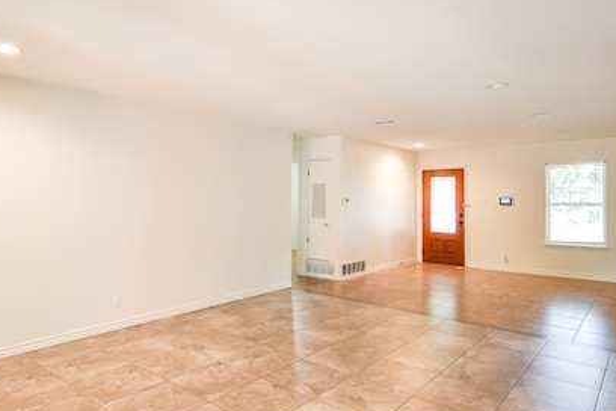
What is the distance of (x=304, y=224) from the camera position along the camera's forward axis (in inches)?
311

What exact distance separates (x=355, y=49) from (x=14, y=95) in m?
3.22

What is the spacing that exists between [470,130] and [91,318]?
5971 mm

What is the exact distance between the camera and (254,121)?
5.87 m

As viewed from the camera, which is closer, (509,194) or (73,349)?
(73,349)

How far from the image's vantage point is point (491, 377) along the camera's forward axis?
137 inches

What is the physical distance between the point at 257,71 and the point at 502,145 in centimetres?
655

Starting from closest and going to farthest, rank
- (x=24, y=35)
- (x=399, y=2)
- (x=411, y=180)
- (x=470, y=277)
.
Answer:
(x=399, y=2), (x=24, y=35), (x=470, y=277), (x=411, y=180)

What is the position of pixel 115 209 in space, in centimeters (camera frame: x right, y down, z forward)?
(-218, 4, 448)

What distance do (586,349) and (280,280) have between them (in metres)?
4.03

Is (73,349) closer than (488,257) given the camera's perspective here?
Yes

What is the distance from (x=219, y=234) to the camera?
220 inches

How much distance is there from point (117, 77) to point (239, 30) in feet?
5.64

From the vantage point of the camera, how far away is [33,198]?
12.7 feet

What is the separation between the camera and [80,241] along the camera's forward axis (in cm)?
421

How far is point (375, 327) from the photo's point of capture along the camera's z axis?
15.6ft

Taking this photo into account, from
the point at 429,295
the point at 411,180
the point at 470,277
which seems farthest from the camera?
the point at 411,180

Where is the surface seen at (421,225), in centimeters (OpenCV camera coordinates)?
(262, 47, 959)

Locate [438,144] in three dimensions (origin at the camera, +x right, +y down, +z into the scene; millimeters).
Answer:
(2618, -1242, 8313)

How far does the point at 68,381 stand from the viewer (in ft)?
10.6

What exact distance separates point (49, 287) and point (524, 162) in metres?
8.22

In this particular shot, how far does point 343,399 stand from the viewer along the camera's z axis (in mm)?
3040

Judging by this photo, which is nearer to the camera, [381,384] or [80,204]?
[381,384]
